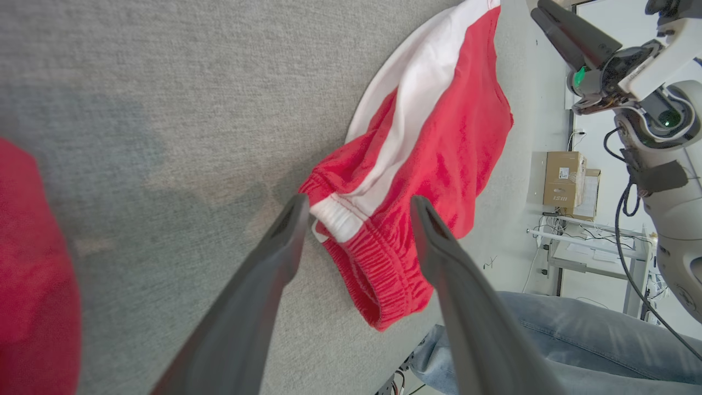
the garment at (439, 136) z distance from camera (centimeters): 20
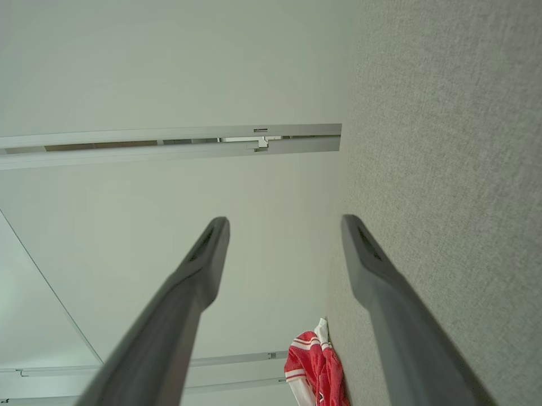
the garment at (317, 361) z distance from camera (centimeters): 53
